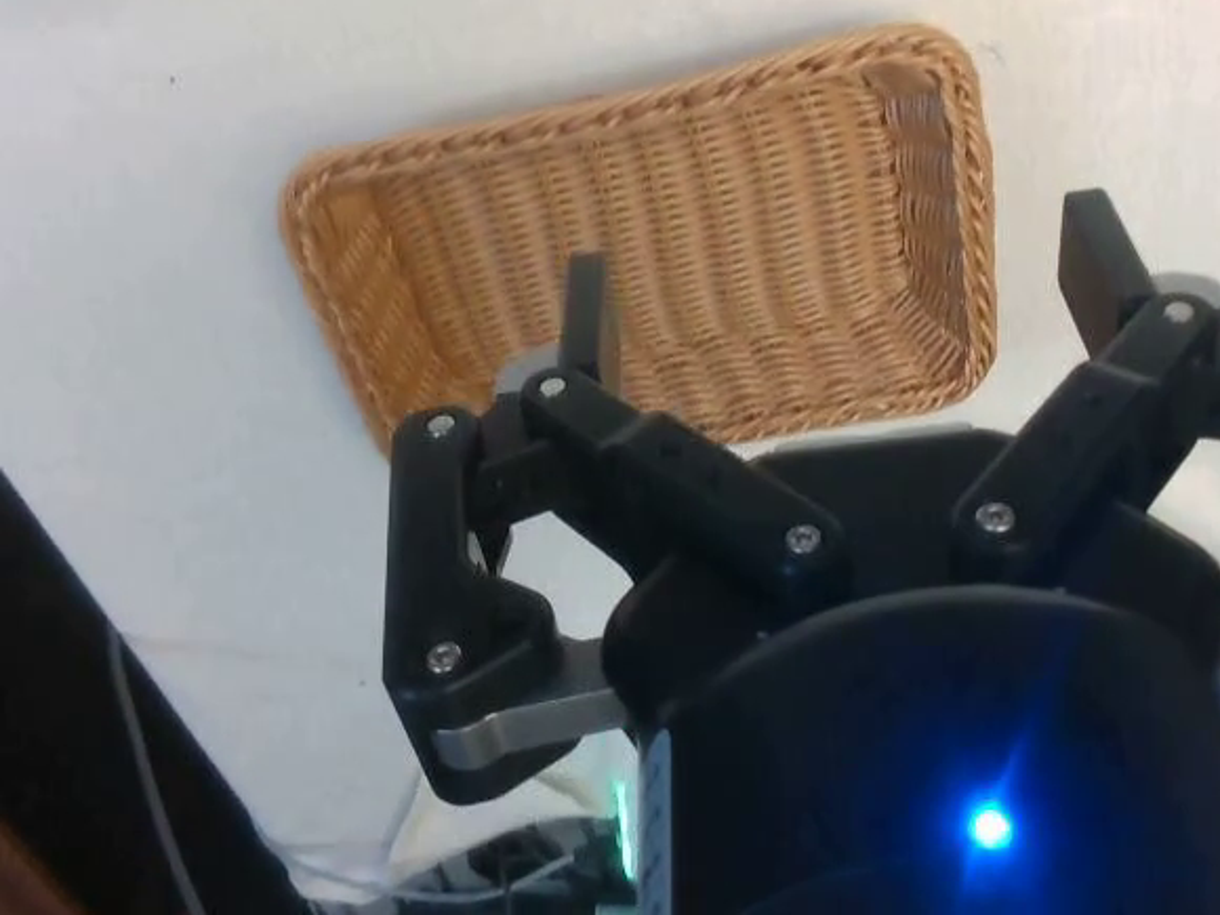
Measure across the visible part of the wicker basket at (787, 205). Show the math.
Actual span: about 29.7 cm
Edges: (333, 346), (992, 199)
Span in pixels = sqrt((992 - 333)^2 + (346 - 199)^2) = 675 px
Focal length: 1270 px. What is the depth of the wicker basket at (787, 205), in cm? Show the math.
Distance = focal length * actual span / span in pixels = 1270 * 29.7 / 675 = 55.9 cm
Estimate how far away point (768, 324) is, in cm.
64.7
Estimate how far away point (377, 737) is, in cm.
85.4
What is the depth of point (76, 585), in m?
0.788
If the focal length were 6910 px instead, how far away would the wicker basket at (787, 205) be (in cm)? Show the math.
Distance = focal length * actual span / span in pixels = 6910 * 29.7 / 675 = 304.0 cm
